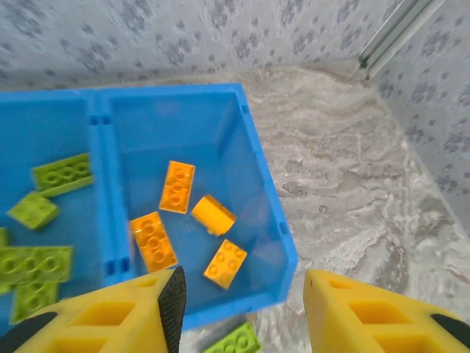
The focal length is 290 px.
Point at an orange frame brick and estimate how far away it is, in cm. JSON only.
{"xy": [180, 174], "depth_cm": 36.0}
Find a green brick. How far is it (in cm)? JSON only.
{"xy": [56, 178], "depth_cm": 32.1}
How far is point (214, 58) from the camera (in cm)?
47.2
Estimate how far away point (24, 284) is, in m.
0.271
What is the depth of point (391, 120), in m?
0.544
